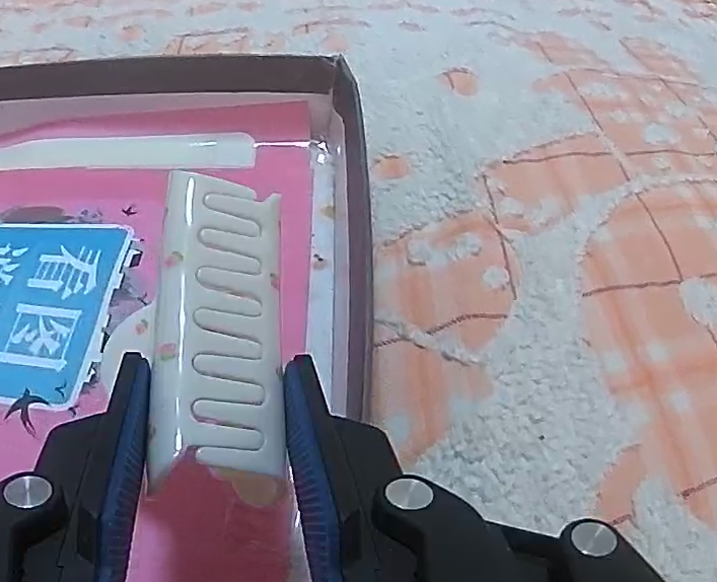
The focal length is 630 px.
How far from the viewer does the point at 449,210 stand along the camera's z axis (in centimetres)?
23.9

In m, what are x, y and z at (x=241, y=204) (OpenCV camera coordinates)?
(-0.025, -0.019, 0.134)

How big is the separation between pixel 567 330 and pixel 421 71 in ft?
0.60

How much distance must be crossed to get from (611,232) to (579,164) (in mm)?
45

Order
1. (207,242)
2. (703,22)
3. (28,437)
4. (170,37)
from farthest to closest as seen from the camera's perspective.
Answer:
(703,22)
(170,37)
(28,437)
(207,242)

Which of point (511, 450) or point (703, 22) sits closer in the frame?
point (511, 450)

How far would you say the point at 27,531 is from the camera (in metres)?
0.07

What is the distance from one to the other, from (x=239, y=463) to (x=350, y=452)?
0.86 inches

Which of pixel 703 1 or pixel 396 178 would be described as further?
pixel 703 1

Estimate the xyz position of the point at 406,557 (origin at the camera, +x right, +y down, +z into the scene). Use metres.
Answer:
(0.007, 0.034, 0.075)

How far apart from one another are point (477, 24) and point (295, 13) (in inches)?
4.77

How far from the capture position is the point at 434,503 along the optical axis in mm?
80

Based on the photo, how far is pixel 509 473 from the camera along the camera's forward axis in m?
0.16

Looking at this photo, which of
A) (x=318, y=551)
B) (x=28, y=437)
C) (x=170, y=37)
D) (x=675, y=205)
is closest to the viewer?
(x=318, y=551)

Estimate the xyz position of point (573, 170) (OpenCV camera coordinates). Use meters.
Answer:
(0.098, -0.050, 0.263)

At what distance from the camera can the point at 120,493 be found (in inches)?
3.06

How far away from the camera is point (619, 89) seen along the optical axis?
1.067ft

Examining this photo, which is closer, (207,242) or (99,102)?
(207,242)

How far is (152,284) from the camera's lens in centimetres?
20.5

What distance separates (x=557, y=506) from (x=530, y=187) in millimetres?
140

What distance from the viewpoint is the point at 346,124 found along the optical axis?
0.775 feet

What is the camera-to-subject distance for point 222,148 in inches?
10.37

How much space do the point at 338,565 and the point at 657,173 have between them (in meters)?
0.26
